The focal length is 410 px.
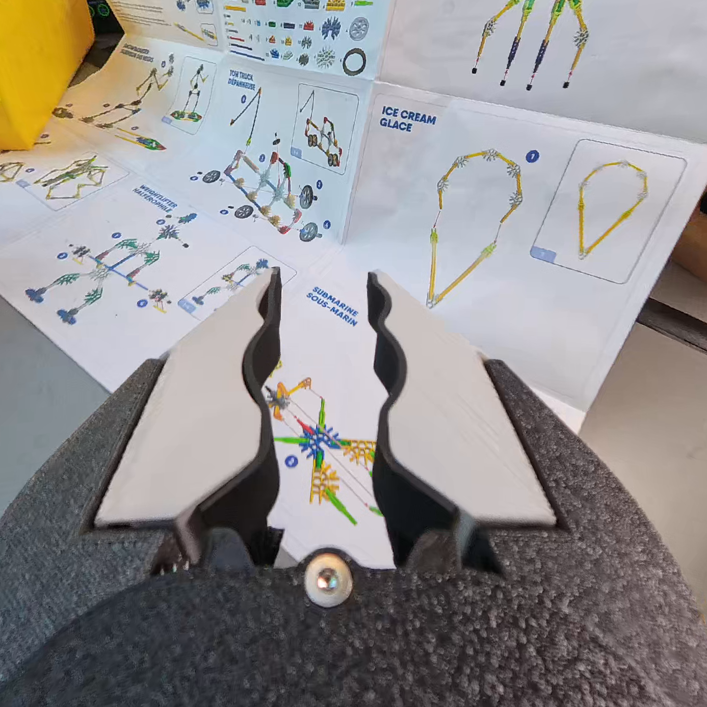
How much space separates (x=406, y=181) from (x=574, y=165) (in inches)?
3.72

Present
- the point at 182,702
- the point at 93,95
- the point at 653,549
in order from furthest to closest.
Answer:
the point at 93,95, the point at 653,549, the point at 182,702

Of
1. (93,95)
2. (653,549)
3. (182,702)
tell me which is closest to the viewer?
(182,702)

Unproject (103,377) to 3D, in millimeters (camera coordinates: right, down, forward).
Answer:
(-142, 12, 225)

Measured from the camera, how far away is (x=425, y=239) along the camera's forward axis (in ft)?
0.868

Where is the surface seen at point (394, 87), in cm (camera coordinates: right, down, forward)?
(2.5, -16.6, 24.2)

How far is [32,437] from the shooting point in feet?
0.666

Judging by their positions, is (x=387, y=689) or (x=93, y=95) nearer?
(x=387, y=689)

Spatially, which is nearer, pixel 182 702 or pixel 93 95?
pixel 182 702

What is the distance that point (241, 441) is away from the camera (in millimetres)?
75

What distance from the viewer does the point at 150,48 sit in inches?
15.22

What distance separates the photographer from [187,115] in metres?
0.365

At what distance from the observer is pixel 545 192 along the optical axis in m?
0.228

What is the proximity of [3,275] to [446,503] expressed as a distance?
0.320 metres

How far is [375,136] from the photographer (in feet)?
0.848

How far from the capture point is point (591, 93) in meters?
0.206

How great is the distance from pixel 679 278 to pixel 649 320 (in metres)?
0.063

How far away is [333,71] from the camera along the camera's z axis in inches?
10.15

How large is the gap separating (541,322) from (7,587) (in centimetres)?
24.1

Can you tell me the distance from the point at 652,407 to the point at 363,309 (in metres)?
0.180

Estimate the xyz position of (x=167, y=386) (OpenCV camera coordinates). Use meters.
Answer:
(-0.040, 0.006, 0.085)
